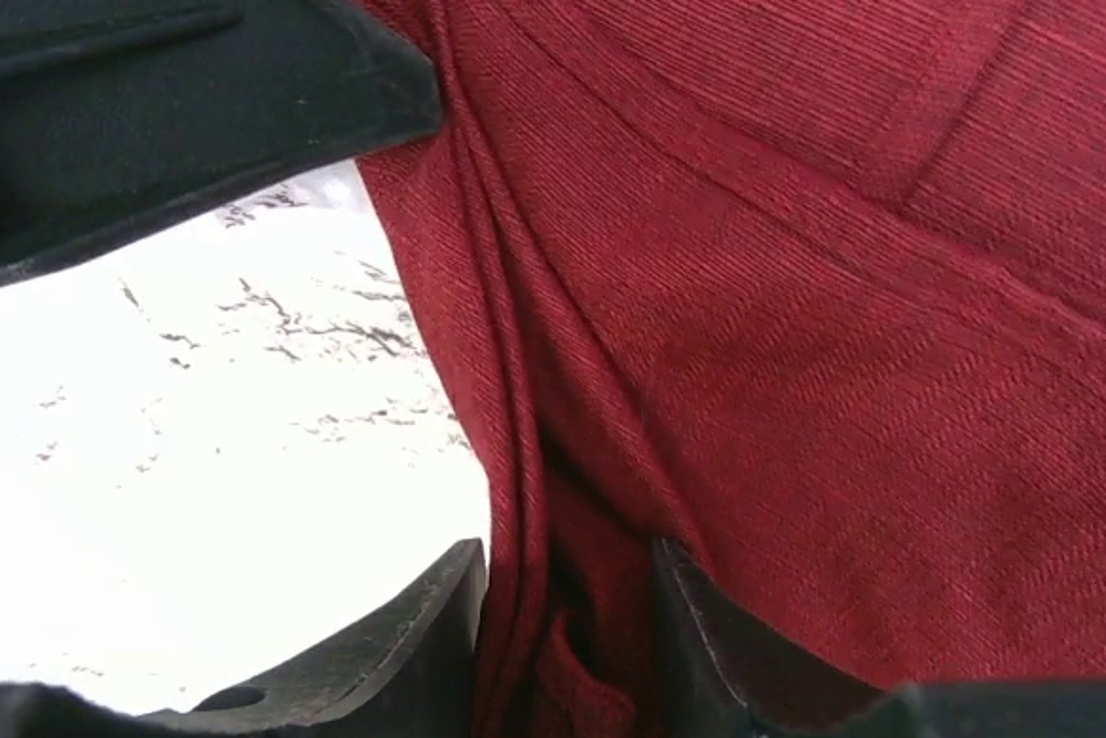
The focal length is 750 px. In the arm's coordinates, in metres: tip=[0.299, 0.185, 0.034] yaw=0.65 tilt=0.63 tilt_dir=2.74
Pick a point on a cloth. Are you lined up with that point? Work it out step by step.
Cloth: at (805, 289)
Where the gripper would land, going straight down: (566, 557)
Offset right in the image ≈ 0.041 m
Offset up in the image ≈ 0.053 m
Image right, in the arm's axes = (cos(yaw), sin(yaw)) = (cos(0.65), sin(0.65)) = (0.796, 0.605)
Image up, in the arm's axes = (-sin(yaw), cos(yaw)) = (-0.605, 0.796)
Move = offset right · image right + offset up · image up = 0.041 · (0.796, 0.605) + 0.053 · (-0.605, 0.796) = (0.001, 0.067) m
Target = tip + move = (0.299, 0.185) + (0.001, 0.067) = (0.300, 0.252) m
Length of the move = √(0.001² + 0.067²) = 0.067 m
Lined up (within 0.02 m)? 0.067 ≥ 0.02, so no
